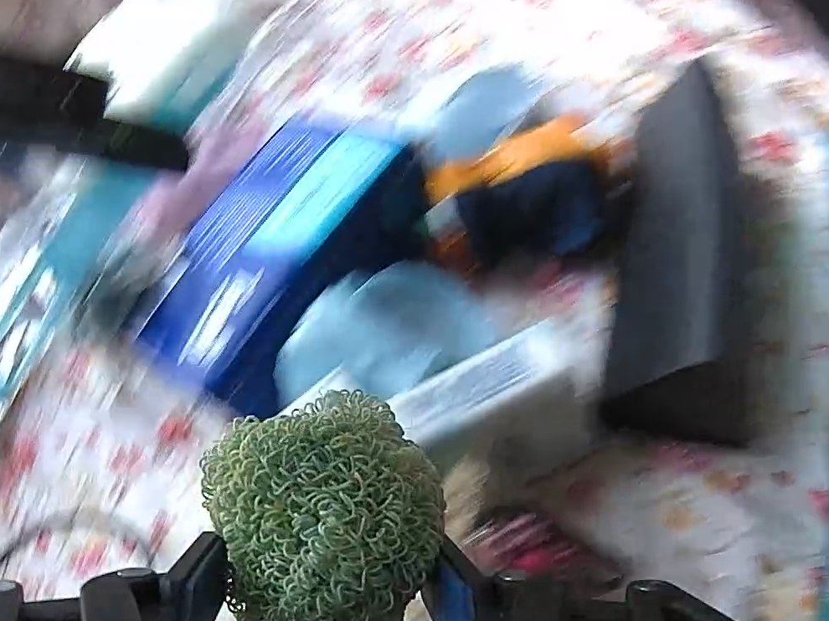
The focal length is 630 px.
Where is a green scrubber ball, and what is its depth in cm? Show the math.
Pixel: (326, 510)
Opposite edges: (227, 547), (442, 495)
Apparent size = sqrt((442 - 227)**2 + (547 - 495)**2) = 221 px
True size ~ 4.7 cm
Depth = focal length * true size / apparent size = 630 * 4.7 / 221 = 13.4 cm
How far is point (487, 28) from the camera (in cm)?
36.1
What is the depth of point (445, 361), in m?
0.239
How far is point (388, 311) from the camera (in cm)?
25.3
